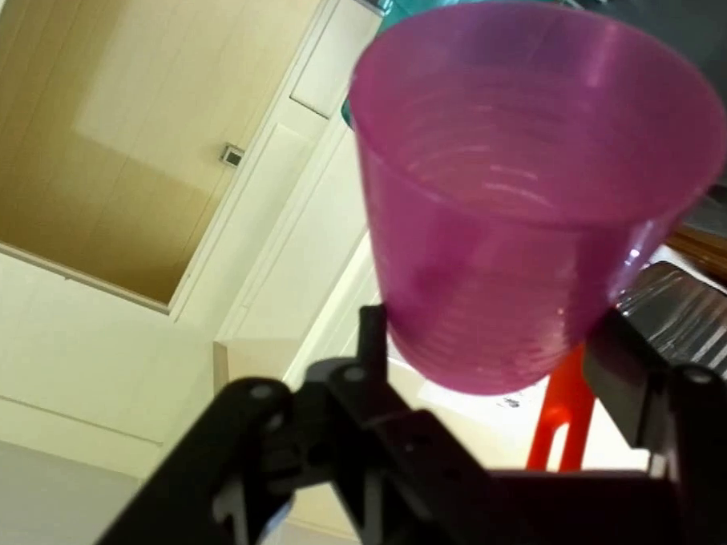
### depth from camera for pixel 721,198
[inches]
roughly 9.1 inches

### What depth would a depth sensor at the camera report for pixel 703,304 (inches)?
roughly 15.0 inches

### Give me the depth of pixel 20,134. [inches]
roughly 103.0 inches

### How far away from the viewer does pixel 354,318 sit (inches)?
roughly 47.8 inches

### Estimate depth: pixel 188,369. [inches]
roughly 85.7 inches

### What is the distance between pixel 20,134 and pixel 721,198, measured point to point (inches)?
roughly 116.2 inches

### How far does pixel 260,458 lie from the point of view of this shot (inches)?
roughly 4.2 inches

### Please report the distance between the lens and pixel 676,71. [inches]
roughly 4.6 inches

